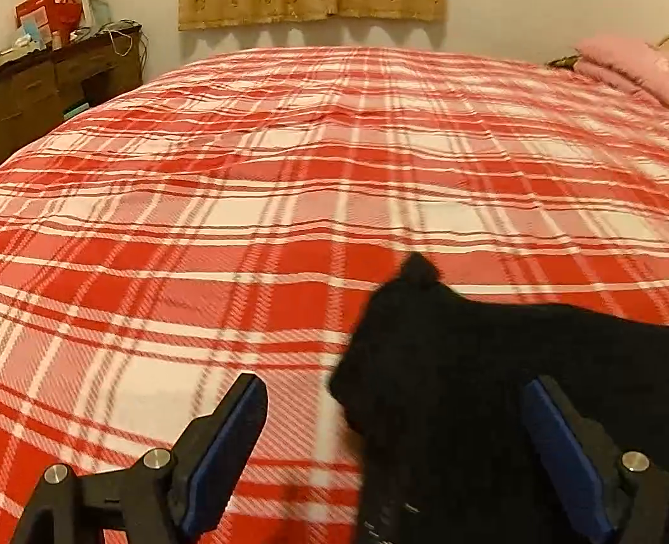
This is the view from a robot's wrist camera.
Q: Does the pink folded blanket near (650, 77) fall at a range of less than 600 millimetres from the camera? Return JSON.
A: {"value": false}
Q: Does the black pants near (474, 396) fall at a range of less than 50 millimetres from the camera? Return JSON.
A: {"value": false}
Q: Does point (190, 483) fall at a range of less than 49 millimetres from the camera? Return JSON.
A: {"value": false}
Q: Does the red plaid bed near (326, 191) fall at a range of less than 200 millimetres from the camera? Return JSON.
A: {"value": false}
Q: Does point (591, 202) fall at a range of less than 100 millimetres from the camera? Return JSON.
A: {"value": false}
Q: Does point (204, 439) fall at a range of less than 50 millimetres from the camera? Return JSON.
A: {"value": false}
